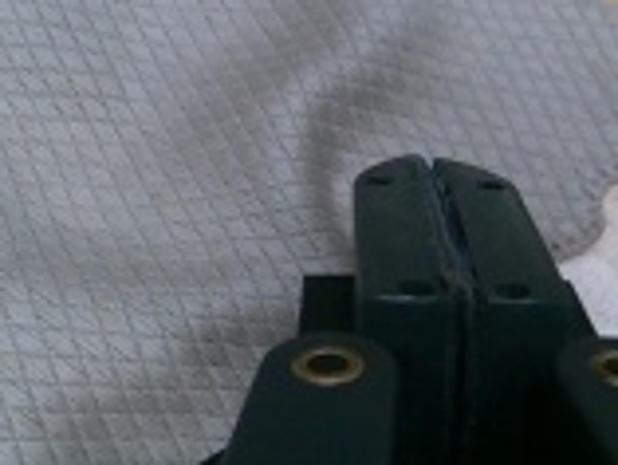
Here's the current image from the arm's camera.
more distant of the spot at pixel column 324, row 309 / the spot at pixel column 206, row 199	the spot at pixel column 206, row 199
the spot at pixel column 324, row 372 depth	71 mm
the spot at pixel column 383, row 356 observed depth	71 mm
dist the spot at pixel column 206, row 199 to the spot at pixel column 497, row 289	53 mm
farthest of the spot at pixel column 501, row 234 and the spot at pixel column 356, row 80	the spot at pixel column 356, row 80
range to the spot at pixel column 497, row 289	77 mm
